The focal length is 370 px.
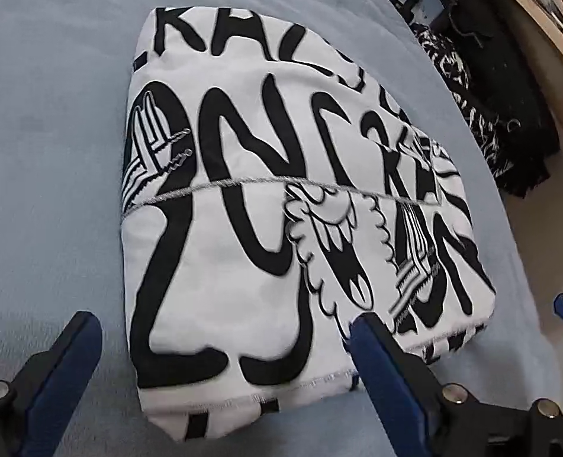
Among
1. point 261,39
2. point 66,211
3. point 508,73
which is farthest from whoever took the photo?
point 508,73

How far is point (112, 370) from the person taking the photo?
0.17 m

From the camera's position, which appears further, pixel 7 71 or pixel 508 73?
pixel 508 73

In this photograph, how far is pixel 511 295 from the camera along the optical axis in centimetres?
43.0

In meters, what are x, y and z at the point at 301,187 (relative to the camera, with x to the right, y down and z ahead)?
(0.012, -0.023, 0.209)

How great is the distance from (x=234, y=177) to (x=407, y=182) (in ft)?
0.52

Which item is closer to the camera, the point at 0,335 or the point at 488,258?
the point at 0,335

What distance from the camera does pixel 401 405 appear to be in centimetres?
7.9

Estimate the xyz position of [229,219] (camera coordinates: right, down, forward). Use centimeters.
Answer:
(-2.6, -0.4, 18.2)

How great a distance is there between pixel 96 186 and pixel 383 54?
47.0 cm

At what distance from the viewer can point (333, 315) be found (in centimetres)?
19.4

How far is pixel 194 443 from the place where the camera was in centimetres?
17.0

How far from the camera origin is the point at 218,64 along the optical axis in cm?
23.4

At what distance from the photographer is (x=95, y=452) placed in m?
0.14

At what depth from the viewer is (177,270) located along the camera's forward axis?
167mm

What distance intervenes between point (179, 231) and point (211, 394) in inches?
3.12

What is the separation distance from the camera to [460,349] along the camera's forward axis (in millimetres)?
321

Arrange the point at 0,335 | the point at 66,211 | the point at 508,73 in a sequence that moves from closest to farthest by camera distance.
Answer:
1. the point at 0,335
2. the point at 66,211
3. the point at 508,73

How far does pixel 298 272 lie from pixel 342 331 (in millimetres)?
41

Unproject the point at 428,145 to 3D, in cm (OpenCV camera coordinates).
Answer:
(15.6, -8.4, 35.4)

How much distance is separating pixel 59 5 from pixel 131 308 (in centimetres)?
28.5

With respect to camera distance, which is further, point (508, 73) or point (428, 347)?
point (508, 73)

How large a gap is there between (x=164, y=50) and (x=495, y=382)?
45.5 centimetres
